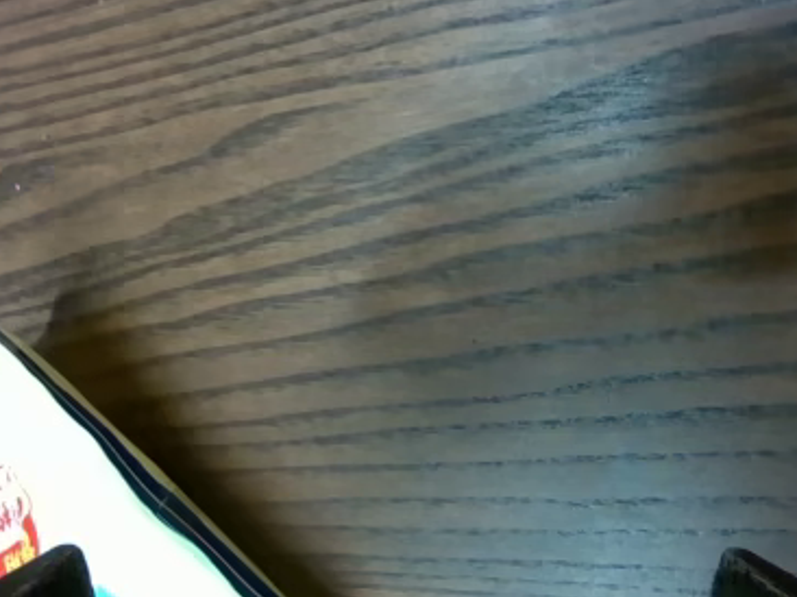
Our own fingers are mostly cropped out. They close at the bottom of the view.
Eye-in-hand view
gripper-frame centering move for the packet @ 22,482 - left: 0.095 meters, down: 0.039 meters
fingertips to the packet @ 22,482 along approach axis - 0.074 meters
